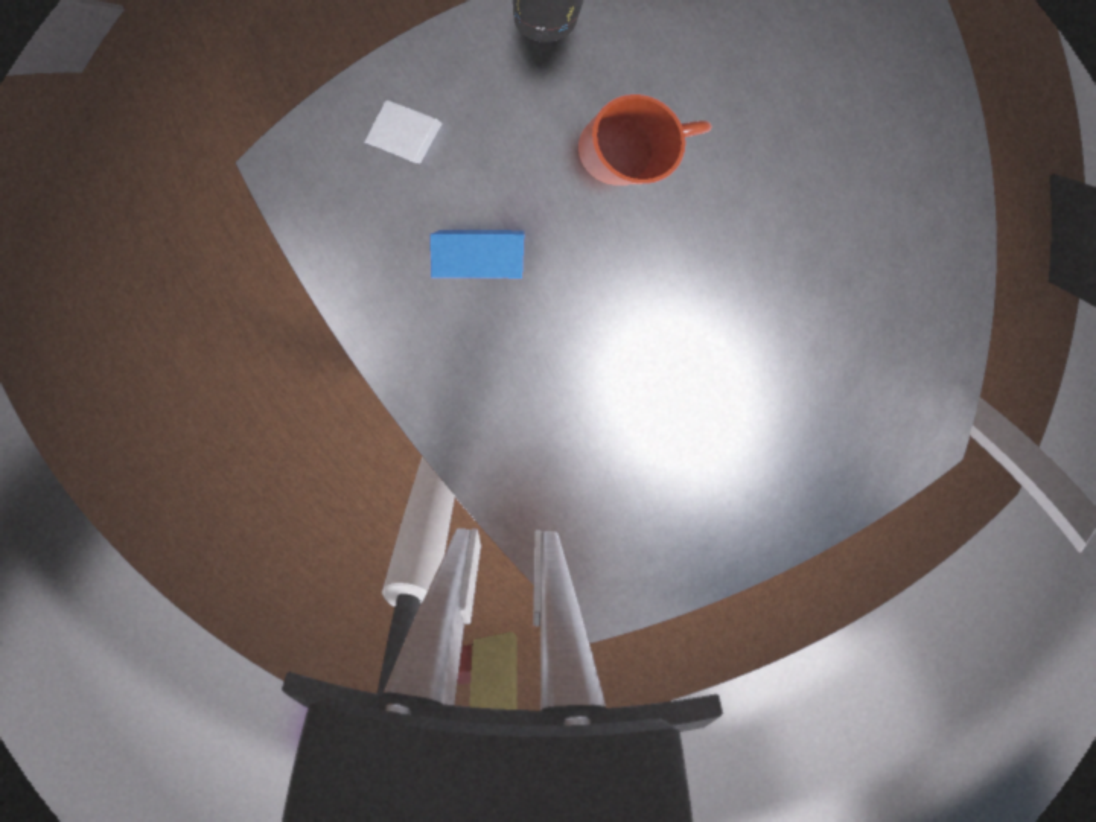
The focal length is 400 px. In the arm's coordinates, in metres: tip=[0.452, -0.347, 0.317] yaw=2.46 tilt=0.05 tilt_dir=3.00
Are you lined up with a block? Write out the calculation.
Block: at (477, 253)
Spot straight below the gripper: (519, 295)
Gap right in the image: about -0.033 m
Gap up in the image: about 0.045 m
Image right, in the arm's axes = (cos(yaw), sin(yaw)) = (cos(2.46), sin(2.46)) = (-0.777, 0.630)
Image up, in the arm's axes = (-sin(yaw), cos(yaw)) = (-0.630, -0.777)
Move = gap right * image right + gap up * image up = -0.033 * (-0.777, 0.630) + 0.045 * (-0.630, -0.777) = (-0.003, -0.056) m
New position = tip + move = (0.452, -0.347) + (-0.003, -0.056) = (0.449, -0.403) m
Distance to move = sqrt((-0.003)^2 + (-0.056)^2) = 0.056 m
Lined up (within 0.02 m)? 0.056 >= 0.02, so no
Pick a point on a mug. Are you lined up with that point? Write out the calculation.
Mug: at (635, 140)
Spot straight below the gripper: (519, 295)
Gap right in the image: about 0.099 m
Gap up in the image: about 0.146 m
Image right, in the arm's axes = (cos(yaw), sin(yaw)) = (cos(2.46), sin(2.46)) = (-0.777, 0.630)
Image up, in the arm's axes = (-sin(yaw), cos(yaw)) = (-0.630, -0.777)
Move = gap right * image right + gap up * image up = 0.099 * (-0.777, 0.630) + 0.146 * (-0.630, -0.777) = (-0.169, -0.051) m
New position = tip + move = (0.452, -0.347) + (-0.169, -0.051) = (0.283, -0.398) m
Distance to move = sqrt((-0.169)^2 + (-0.051)^2) = 0.177 m
Lined up (within 0.02 m)? 0.177 >= 0.02, so no
